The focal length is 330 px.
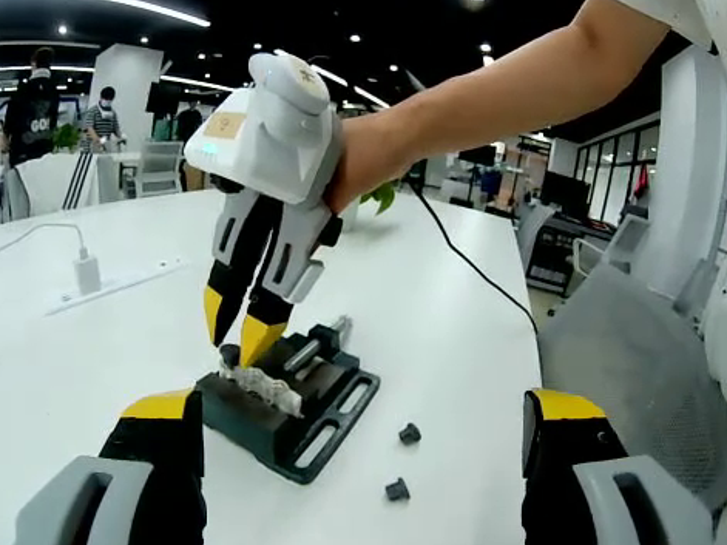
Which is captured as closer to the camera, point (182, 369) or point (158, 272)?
point (182, 369)

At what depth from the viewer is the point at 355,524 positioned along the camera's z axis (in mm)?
176

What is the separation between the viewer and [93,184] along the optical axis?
79.5cm

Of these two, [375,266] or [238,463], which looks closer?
[238,463]

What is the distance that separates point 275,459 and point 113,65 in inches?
250.98

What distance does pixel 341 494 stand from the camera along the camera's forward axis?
199mm

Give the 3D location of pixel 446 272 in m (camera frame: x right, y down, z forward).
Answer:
(0.187, 0.001, 0.716)

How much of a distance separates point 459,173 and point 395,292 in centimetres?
533.2

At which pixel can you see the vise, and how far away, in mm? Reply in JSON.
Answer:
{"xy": [317, 429], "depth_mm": 252}

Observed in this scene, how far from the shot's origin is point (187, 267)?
51.2 cm

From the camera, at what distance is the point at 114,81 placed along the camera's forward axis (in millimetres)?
3585

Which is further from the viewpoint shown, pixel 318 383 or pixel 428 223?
pixel 428 223

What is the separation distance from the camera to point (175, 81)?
4643 mm

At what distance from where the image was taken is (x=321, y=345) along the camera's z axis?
325mm

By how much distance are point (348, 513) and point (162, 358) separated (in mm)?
240

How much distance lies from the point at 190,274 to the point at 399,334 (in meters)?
0.351

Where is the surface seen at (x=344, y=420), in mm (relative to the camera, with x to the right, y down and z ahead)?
(-16, 131, 267)

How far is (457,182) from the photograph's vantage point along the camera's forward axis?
201.00 inches
